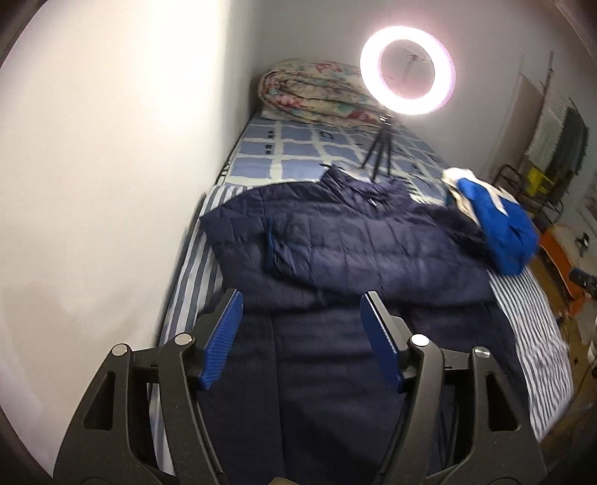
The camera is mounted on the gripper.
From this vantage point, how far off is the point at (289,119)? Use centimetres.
96.8 cm

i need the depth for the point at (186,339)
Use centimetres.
6.9 cm

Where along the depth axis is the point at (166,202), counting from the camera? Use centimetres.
30.0 cm

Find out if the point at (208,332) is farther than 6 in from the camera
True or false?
false

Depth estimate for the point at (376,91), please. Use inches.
20.1 in

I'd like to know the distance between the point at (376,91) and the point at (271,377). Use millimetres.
671 mm

